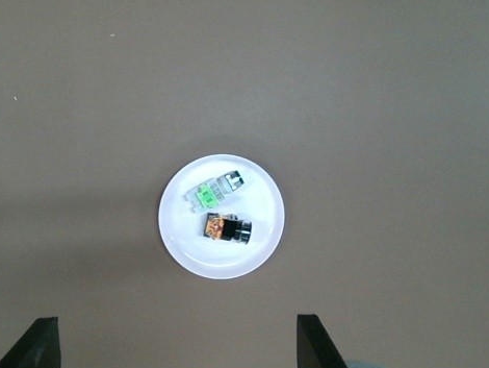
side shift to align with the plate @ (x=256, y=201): right: 9 cm
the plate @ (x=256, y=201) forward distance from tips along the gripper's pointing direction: 44 cm
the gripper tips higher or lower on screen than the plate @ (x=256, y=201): lower
